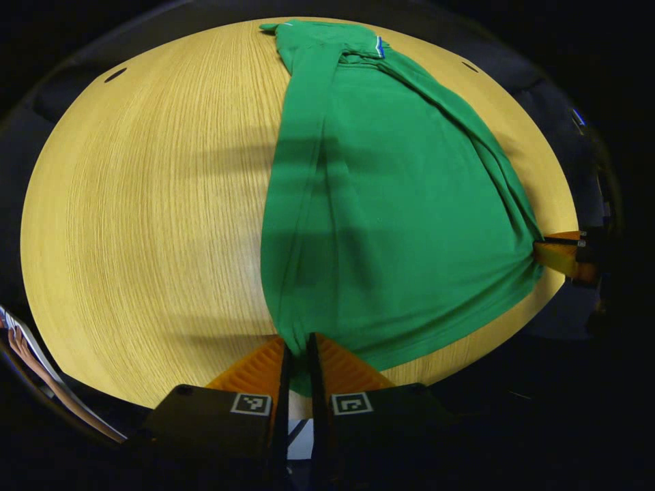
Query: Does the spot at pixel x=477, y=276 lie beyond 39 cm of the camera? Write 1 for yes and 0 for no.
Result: 0
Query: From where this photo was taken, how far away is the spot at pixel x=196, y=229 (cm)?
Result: The camera is 14.0 cm from the spot at pixel x=196, y=229.
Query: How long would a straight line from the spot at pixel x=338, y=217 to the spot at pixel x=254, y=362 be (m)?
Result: Just about 0.121 m.
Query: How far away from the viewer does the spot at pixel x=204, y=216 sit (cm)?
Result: Its depth is about 14.1 cm.
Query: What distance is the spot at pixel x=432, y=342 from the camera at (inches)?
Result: Close to 6.6 in.
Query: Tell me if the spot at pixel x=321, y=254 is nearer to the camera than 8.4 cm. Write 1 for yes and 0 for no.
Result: 0
